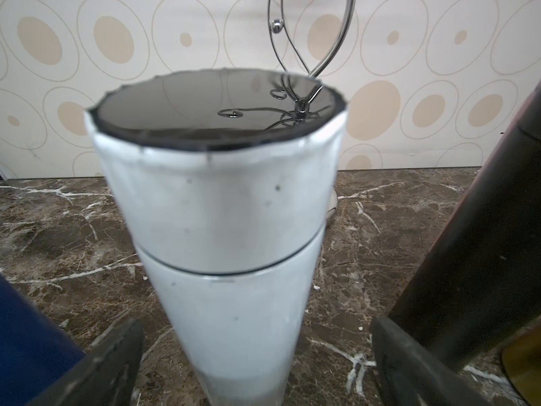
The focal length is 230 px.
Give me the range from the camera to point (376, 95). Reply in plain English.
From the viewpoint of this photo, point (376, 95) is 429 mm away.
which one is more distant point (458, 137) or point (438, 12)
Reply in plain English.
Of point (458, 137) and point (438, 12), the more distant from the viewpoint is point (458, 137).
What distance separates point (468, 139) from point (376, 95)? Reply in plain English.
As the crow flies, point (468, 139) to point (376, 95) is 234 mm.
